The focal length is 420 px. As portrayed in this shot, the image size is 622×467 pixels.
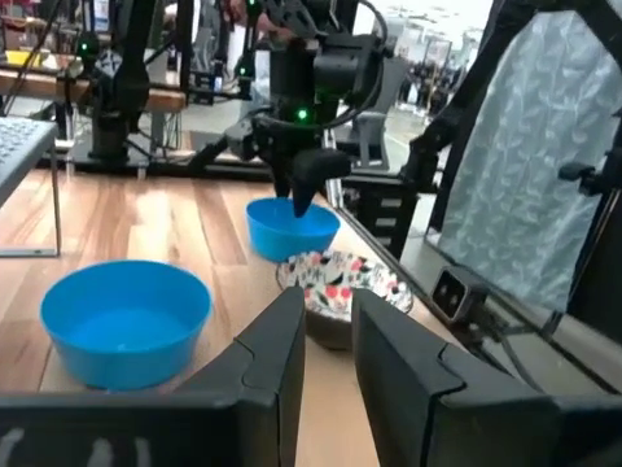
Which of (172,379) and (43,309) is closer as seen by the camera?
(43,309)

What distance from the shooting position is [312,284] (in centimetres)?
43.7

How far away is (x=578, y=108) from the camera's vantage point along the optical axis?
2.222 m

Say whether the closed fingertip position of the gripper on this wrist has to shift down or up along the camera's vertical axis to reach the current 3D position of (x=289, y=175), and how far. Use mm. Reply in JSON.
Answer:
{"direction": "up", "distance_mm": 93}

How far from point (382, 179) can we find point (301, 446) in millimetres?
692

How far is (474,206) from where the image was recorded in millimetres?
2918

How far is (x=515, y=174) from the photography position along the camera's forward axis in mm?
2613

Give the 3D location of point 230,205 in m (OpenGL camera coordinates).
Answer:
(-0.129, 0.044, -0.659)

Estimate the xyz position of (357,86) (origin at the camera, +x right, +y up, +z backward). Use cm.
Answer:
(4.8, 15.7, -45.0)

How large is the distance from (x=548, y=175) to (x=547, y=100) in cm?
41.6

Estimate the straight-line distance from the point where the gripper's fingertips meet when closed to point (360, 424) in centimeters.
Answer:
23.7

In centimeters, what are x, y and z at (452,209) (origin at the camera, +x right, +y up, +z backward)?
(103.8, 17.6, -311.7)

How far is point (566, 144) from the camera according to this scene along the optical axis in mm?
2306

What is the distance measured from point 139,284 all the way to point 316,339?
0.543 feet

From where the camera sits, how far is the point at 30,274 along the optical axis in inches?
15.95

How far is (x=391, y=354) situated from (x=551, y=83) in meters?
2.731

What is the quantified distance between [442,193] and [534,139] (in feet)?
2.752

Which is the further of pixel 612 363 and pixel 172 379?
pixel 612 363

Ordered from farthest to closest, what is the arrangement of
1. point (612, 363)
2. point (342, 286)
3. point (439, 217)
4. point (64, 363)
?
point (439, 217)
point (612, 363)
point (342, 286)
point (64, 363)

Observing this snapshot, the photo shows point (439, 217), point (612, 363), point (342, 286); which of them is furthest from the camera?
point (439, 217)

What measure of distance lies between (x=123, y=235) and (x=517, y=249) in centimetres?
262.3

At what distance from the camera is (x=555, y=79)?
7.550ft

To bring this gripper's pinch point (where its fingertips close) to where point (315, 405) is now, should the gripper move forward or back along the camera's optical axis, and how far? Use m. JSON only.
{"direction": "forward", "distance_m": 0.210}

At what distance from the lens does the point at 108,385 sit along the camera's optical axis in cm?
28.8

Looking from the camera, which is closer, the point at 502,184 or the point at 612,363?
the point at 612,363

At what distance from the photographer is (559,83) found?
7.518 feet

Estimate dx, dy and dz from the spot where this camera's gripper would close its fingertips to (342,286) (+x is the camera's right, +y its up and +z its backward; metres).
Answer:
(0.027, -0.035, -0.336)
